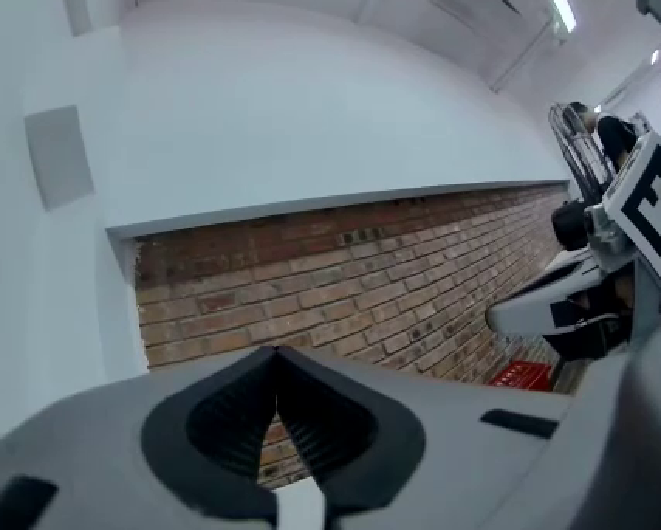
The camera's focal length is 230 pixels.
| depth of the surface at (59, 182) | 286 mm |
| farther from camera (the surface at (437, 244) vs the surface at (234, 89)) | the surface at (437, 244) |
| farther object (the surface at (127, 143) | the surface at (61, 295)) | the surface at (127, 143) |
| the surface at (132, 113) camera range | 487 mm |
